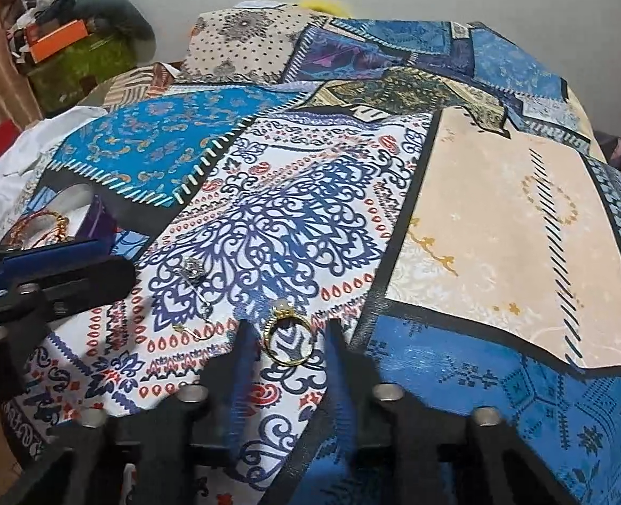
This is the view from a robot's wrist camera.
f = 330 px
In this photo, of the point at x=231, y=126 and the pale stone near x=283, y=307, the one closer to the camera is the pale stone near x=283, y=307.
In this photo, of the thin pin near x=208, y=308 and the point at x=297, y=88, the one closer to the camera is the thin pin near x=208, y=308.
In this photo, of the point at x=505, y=352 and the point at x=289, y=130, the one closer to the camera is the point at x=505, y=352.
In this photo, of the point at x=104, y=12 and the point at x=250, y=229, the one closer to the camera is the point at x=250, y=229.
Looking through the camera, the point at x=322, y=490 is about 7.5 cm away.
